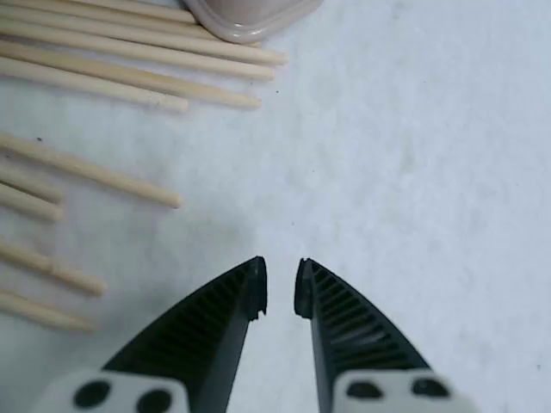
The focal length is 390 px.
The z-distance from the camera to the spot at pixel (x=48, y=16) is 0.189 m.
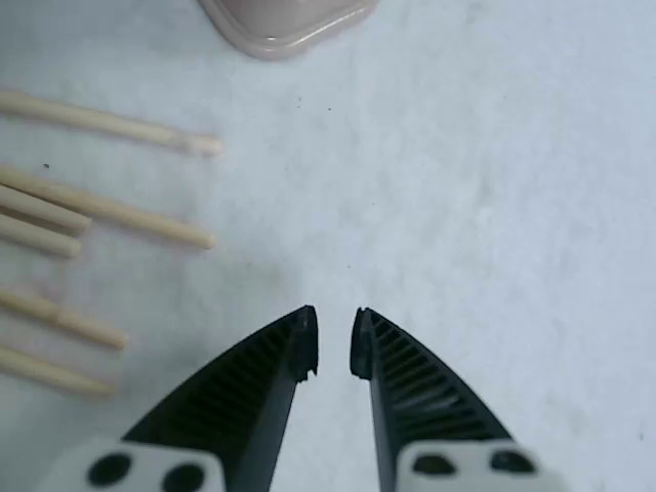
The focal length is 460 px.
The z-distance from the camera to the basket at (x=288, y=21) is 0.199 m.
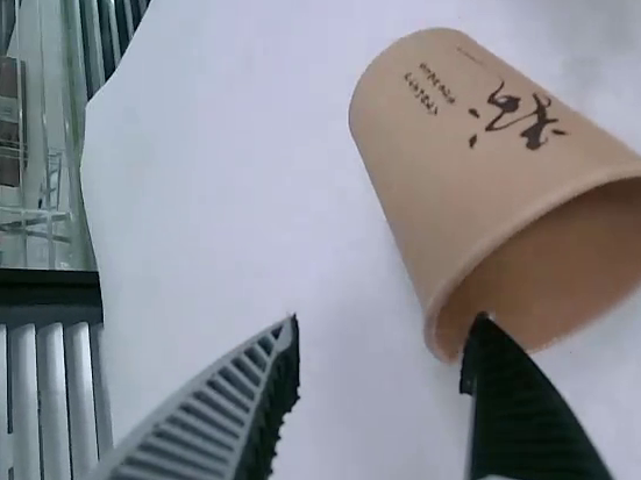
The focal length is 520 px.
The z-distance from the camera to the spot at pixel (x=141, y=460) is 0.087 m.
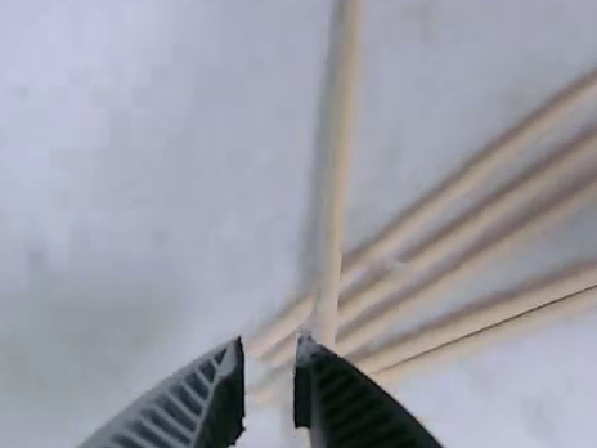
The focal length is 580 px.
The z-distance from the camera to the spot at pixel (x=408, y=32) is 0.188 m.
